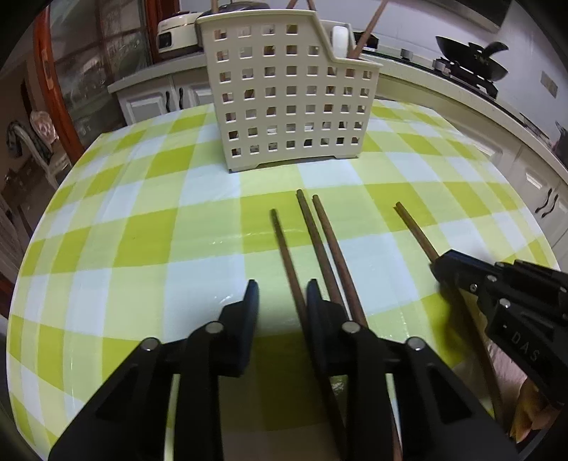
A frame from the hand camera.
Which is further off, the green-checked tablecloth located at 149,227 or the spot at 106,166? The spot at 106,166 is the more distant one.
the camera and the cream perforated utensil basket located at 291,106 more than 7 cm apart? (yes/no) yes
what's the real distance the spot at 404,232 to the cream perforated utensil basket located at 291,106 Around 14.1 cm.
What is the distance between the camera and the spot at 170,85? The camera is 55.3 cm from the spot at 170,85.
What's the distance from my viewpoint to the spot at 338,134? About 19.2 cm from the camera.
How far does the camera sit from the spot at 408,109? I'd say 35.9 cm.
